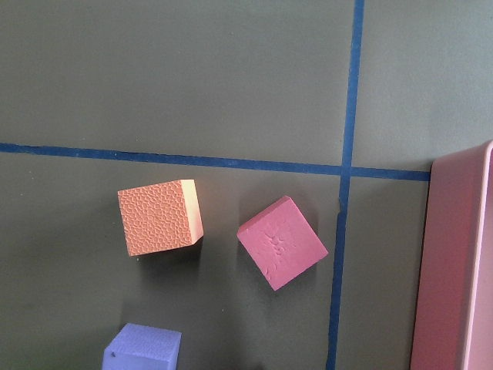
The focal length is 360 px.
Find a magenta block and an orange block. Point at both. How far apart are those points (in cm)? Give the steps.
Magenta block: at (278, 238), depth ≈ 32.1 cm
Orange block: at (162, 219), depth ≈ 32.0 cm
Difference in the image plane ≈ 10.6 cm
Depth difference = 32.1 - 32.0 = 0.1 cm
Straight-line distance = sqrt(difference in the image plane^2 + depth difference^2) = sqrt(10.6^2 + 0.1^2) = 10.6 cm
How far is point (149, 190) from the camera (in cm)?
32.0
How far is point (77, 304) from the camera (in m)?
0.385
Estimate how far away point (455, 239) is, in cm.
30.8
